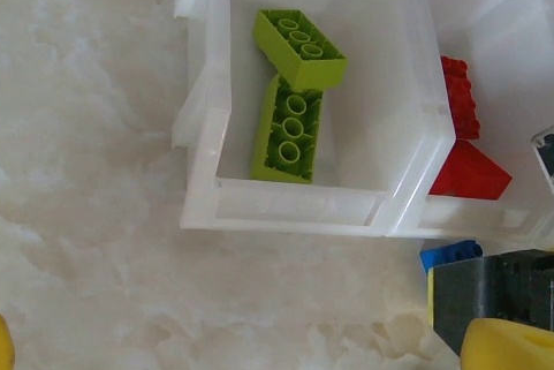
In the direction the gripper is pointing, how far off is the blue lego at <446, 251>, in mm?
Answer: 173 mm
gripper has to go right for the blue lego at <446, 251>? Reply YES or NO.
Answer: YES
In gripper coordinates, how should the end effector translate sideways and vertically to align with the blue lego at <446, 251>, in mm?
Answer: right: 136 mm and down: 102 mm
